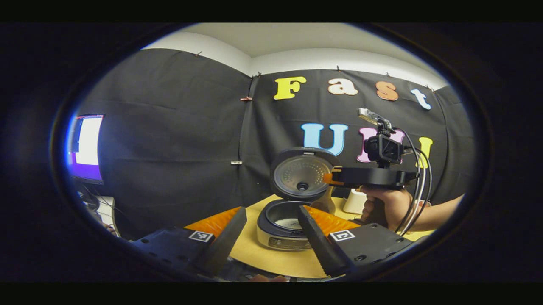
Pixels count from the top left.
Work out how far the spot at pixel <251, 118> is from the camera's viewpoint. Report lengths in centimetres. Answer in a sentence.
I'd estimate 111 cm.
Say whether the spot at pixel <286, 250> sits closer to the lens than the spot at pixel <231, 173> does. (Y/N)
Y
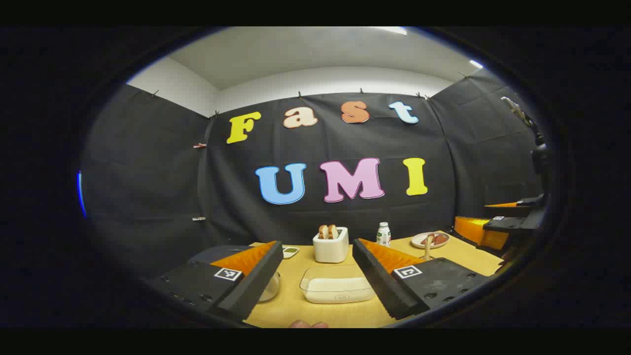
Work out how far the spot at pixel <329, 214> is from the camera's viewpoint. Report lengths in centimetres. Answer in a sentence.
I'd estimate 95 cm.
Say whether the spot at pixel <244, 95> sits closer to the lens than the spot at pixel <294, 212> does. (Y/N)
N
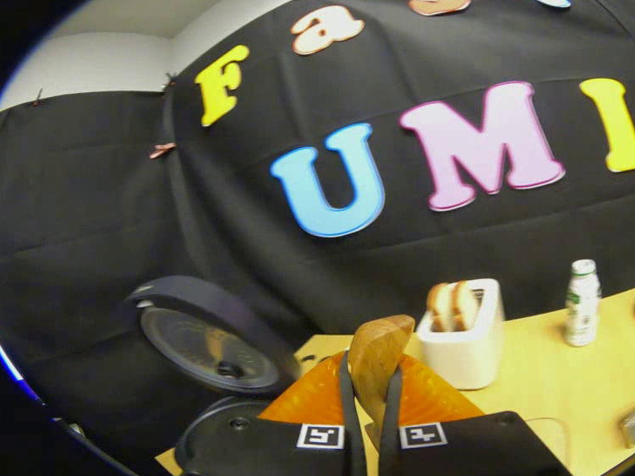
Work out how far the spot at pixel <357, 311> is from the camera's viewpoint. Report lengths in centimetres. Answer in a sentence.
I'd estimate 81 cm.
